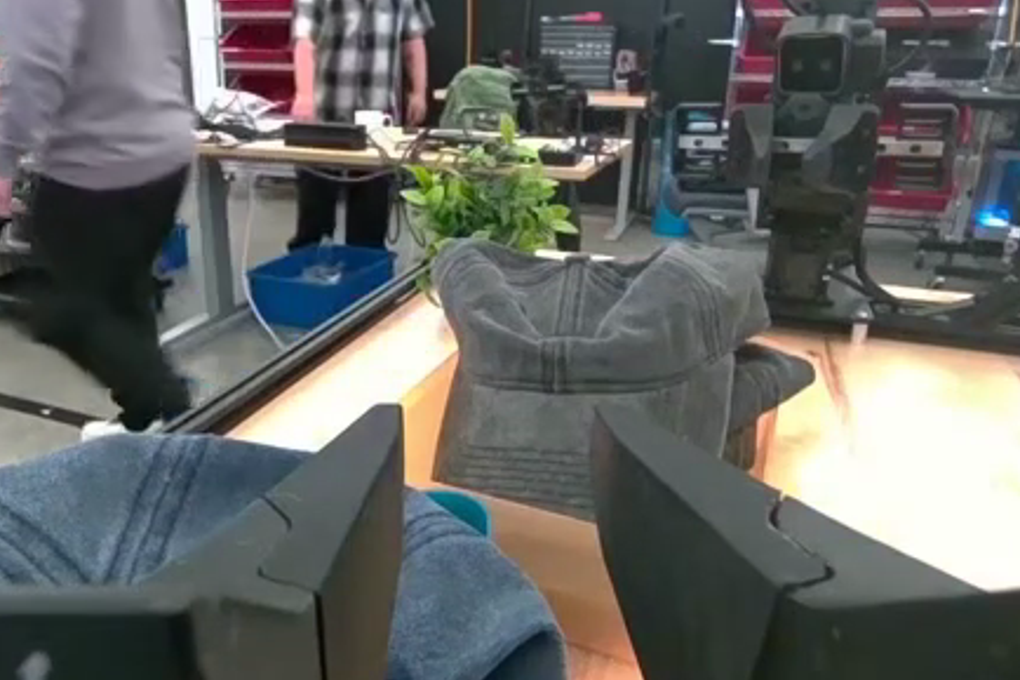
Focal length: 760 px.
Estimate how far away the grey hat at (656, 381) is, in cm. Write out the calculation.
Real size: about 18.5 cm
Edges: (457, 377), (804, 385)
Size in the image = sqrt((804 - 457)^2 + (385 - 377)^2) = 347 px
Distance from the camera = focal length * real size / size in the image = 760 * 18.5 / 347 = 40.5 cm
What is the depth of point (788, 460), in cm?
48.7
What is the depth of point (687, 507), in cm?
7.5
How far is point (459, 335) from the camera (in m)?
0.42
